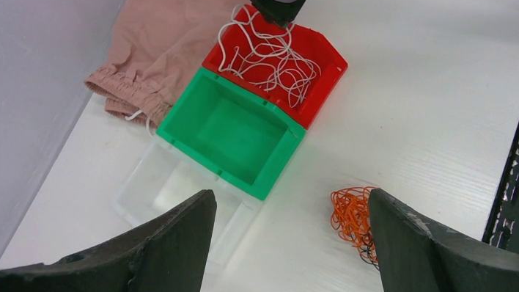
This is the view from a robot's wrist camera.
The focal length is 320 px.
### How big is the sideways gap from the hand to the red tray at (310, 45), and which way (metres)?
The off-center distance of the red tray from the gripper centerline is 0.027m to the right.

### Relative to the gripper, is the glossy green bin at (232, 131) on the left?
yes

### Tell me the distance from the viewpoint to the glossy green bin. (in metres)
The distance between the lens and the glossy green bin is 0.520m.

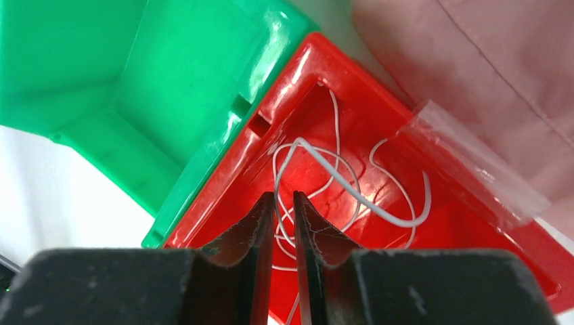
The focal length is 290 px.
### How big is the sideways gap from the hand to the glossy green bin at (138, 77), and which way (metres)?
The off-center distance of the glossy green bin from the gripper centerline is 0.102m to the left.

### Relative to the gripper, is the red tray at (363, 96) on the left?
no

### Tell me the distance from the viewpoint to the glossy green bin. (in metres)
The distance between the lens and the glossy green bin is 0.204m.

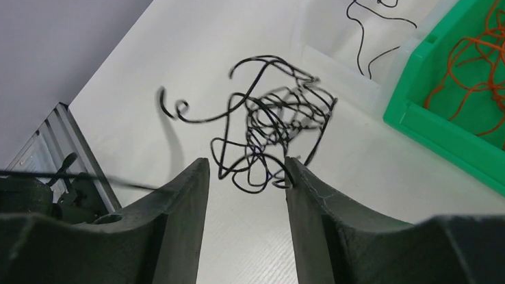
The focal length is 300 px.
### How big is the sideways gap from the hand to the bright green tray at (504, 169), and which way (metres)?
The off-center distance of the bright green tray from the gripper centerline is 0.177m to the right.

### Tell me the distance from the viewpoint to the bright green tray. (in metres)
The distance between the lens and the bright green tray is 0.200m.

